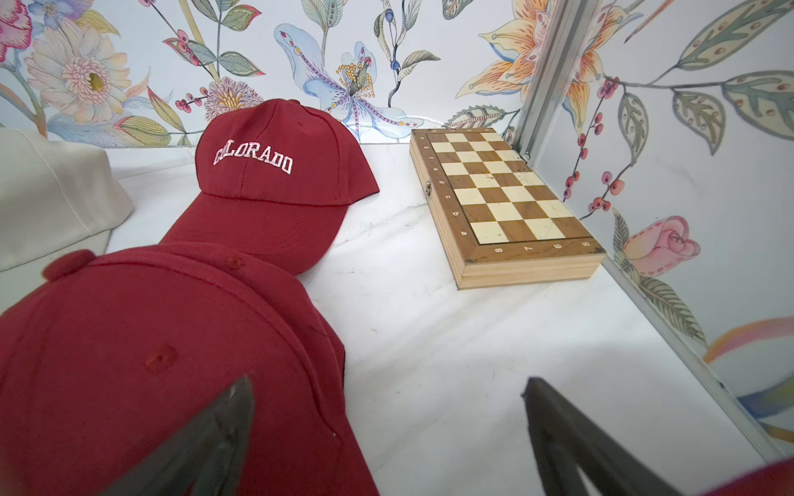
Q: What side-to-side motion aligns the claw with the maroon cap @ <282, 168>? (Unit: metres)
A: 0.099 m to the left
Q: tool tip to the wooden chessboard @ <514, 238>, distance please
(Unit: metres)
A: ~0.184 m
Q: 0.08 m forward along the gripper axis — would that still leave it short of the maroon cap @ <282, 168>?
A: yes
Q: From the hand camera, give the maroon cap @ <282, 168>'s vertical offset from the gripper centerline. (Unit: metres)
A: 0.027 m up
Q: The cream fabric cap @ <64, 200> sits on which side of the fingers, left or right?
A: left
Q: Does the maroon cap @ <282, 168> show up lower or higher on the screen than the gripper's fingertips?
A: higher
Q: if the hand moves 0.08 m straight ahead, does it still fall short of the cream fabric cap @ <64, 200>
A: yes
